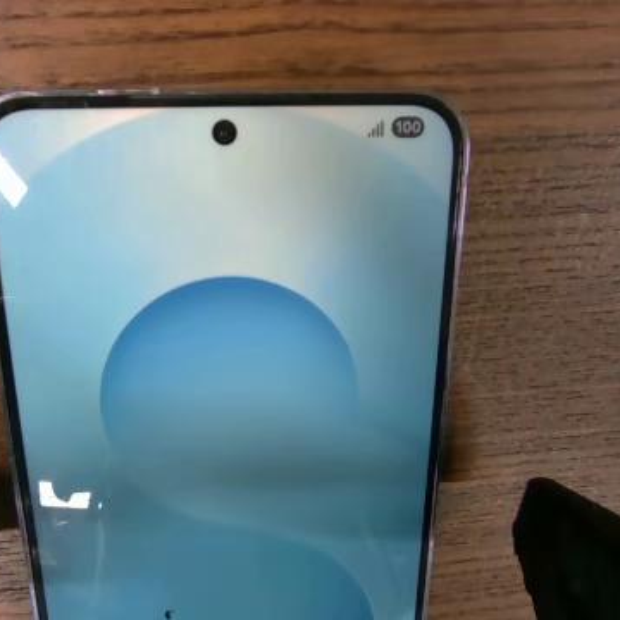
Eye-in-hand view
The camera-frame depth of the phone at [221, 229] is 8.1 centimetres.
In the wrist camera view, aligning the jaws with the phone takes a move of 0.3 centimetres left and 4.7 centimetres up.
